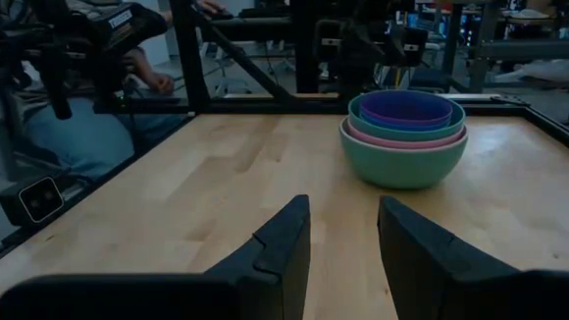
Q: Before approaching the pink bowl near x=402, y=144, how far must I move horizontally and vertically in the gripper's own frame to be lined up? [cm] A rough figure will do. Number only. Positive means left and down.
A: (-10, 6)
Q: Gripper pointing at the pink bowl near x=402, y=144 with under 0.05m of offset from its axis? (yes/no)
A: no
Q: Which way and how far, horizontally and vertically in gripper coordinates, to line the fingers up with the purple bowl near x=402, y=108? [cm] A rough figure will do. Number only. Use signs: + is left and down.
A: (-13, 4)
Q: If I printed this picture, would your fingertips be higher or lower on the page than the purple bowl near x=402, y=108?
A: lower
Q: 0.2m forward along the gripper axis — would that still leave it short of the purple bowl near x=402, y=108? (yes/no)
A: yes
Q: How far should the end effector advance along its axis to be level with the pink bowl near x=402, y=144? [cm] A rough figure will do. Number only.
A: 25
